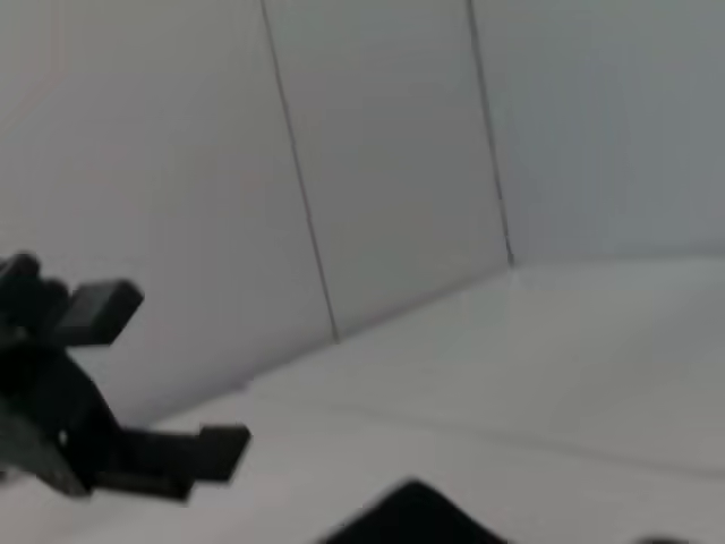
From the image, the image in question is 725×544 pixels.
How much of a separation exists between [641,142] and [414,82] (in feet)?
1.128

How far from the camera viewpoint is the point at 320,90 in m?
0.948

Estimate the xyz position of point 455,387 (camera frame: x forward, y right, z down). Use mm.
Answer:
(669, 84, 110)

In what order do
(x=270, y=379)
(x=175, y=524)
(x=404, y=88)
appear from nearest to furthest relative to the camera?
(x=175, y=524), (x=270, y=379), (x=404, y=88)

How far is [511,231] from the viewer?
118.0 cm

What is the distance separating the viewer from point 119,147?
789mm

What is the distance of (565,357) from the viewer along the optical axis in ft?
2.251

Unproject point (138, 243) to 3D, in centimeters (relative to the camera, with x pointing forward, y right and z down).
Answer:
(80.3, -26.9, -3.6)

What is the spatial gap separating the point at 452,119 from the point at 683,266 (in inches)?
16.10

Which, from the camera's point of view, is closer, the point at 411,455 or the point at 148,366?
the point at 411,455

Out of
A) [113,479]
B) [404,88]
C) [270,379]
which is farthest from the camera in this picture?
[404,88]

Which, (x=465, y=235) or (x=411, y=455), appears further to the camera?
(x=465, y=235)

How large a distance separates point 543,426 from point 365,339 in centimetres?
43.1

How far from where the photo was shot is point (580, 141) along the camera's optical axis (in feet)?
3.466

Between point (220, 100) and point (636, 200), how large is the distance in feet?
2.014

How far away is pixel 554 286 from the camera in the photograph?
1005 mm

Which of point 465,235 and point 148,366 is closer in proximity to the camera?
point 148,366

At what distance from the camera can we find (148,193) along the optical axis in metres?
0.809

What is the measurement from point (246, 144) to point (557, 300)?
458 millimetres

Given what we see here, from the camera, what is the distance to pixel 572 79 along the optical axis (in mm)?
1039

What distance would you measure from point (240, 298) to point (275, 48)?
33.2 cm

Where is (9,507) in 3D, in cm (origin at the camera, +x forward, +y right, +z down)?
(61.4, -31.9, 20.7)

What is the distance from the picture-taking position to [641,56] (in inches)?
37.95
